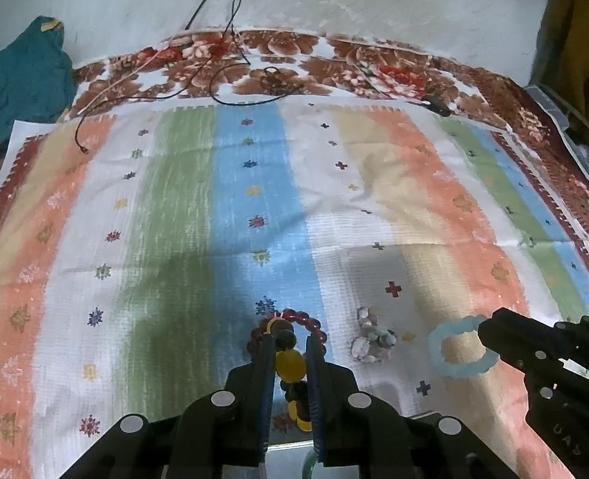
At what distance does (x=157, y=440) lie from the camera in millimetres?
59

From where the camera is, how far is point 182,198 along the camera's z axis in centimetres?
37.8

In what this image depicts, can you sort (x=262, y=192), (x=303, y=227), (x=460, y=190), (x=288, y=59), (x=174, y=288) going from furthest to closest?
(x=288, y=59), (x=460, y=190), (x=262, y=192), (x=303, y=227), (x=174, y=288)

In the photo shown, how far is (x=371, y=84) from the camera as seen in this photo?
684mm

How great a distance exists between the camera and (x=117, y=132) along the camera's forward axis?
471 millimetres

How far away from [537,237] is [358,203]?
38.1cm

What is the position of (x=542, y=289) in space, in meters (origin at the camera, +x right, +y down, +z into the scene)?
(0.400, 0.066, 0.346)

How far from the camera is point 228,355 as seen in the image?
10.07 inches

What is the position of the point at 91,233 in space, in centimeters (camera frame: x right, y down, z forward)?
(-26.9, -1.6, 32.7)

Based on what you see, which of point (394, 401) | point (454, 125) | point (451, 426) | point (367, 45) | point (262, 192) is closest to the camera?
point (451, 426)

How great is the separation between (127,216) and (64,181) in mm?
185

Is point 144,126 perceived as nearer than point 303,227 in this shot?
No

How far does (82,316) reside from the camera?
253 millimetres

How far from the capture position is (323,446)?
0.201 ft

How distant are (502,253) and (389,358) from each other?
274 millimetres

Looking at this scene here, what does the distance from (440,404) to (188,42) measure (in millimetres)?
986

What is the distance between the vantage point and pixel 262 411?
71mm

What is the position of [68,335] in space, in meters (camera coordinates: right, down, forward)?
(-0.245, 0.096, 0.237)

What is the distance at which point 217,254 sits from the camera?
32.8cm

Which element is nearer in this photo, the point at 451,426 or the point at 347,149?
the point at 451,426

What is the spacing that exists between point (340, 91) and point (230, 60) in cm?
30.8

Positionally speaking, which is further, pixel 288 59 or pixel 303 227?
pixel 288 59

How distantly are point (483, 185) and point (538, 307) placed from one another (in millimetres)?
266
